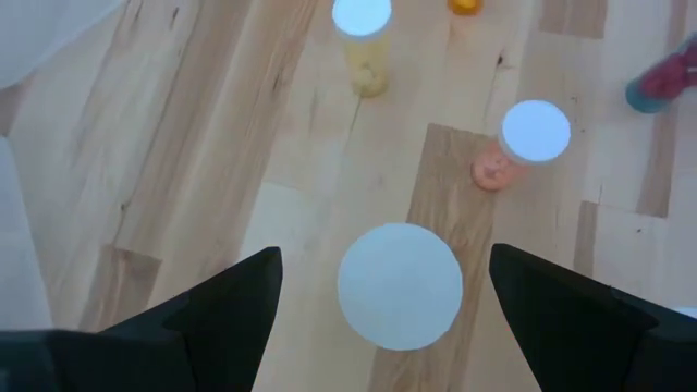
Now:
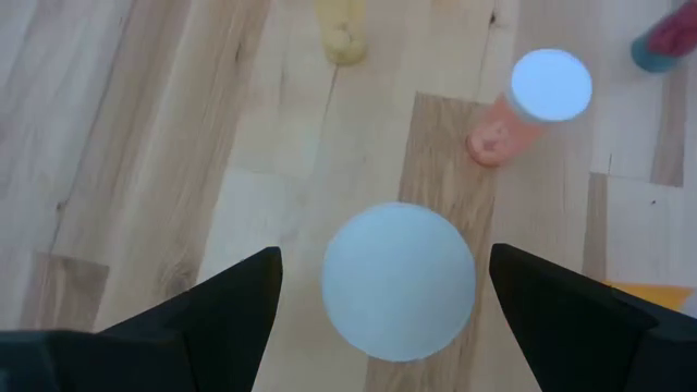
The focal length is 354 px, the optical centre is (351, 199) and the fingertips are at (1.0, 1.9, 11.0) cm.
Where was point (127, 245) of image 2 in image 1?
[177, 243]
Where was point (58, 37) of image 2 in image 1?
[128, 66]
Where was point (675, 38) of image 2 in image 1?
[662, 85]
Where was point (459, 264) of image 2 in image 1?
[449, 277]
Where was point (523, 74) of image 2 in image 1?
[513, 121]
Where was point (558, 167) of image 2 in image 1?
[552, 194]
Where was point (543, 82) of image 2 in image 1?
[530, 128]
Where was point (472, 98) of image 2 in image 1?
[477, 130]
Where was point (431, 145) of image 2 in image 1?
[440, 170]
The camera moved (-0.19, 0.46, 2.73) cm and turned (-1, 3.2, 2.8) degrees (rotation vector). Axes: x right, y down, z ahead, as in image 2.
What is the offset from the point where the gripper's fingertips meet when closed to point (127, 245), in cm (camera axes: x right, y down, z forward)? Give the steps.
Same point in image 1: (177, 243)
Lens distortion: small
With the camera's turn undone = (177, 243) rotated by (1, -3.2, -2.8) degrees = (154, 247)
Shift in x = 154 − 127 = 27 px
Pixels from centre = 154 − 351 = -197 px
Depth = (focal length × move right − pixels from centre × move ahead) / shift = (354 × (-0.19) − (-197) × 2.73) / 27 = (-67.26 − (-537.81)) / 27 = 470.55 / 27 = 17.4 cm
Right of the camera = (x − centre x) × depth / focal length = (127 − 351) × 17.4 / 354 = -11.0 cm
Down from the camera = (y − centre y) × depth / focal length = (245 − 199) × 17.4 / 354 = 2.3 cm
From the fingertips = (right, down, depth) − fingertips = (-11.0, 2.3, 17.4) − (1.0, 1.9, 11.0) = (-12.0, 0.4, 6.4) cm
Would the fingertips close on that exact spot? no
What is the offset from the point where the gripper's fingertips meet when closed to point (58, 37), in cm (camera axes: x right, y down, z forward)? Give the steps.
Same point in image 1: (128, 66)
Lens distortion: small
With the camera's turn undone = (128, 66) rotated by (1, -3.2, -2.8) degrees = (91, 66)
Shift in x = 91 − 58 = 33 px
Pixels from centre = 91 − 351 = -260 px
Depth = (focal length × move right − pixels from centre × move ahead) / shift = (354 × (-0.19) − (-260) × 2.73) / 33 = (-67.26 − (-709.8)) / 33 = 642.54 / 33 = 19.5 cm
Right of the camera ≈ -16.4 cm
Down from the camera ≈ -9.1 cm
From the fingertips = (right, down, depth) − fingertips = (-16.4, -9.1, 19.5) − (1.0, 1.9, 11.0) = (-17.4, -11.0, 8.5) cm
Would the fingertips close on that exact spot? no
